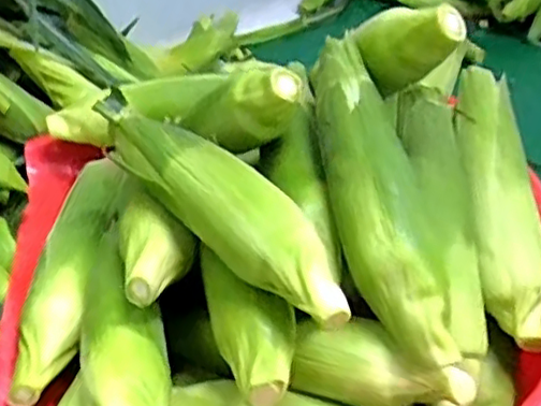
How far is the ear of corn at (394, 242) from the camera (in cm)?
47.5
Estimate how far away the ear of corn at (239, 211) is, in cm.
46.0
